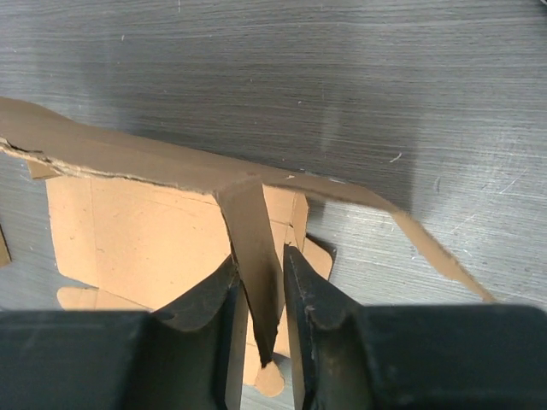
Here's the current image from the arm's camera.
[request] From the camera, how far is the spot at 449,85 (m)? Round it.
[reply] 0.27 m
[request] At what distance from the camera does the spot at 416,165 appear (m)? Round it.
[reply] 0.29 m
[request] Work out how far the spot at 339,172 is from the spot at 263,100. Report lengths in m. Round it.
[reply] 0.10 m
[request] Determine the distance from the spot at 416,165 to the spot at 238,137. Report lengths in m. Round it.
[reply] 0.18 m
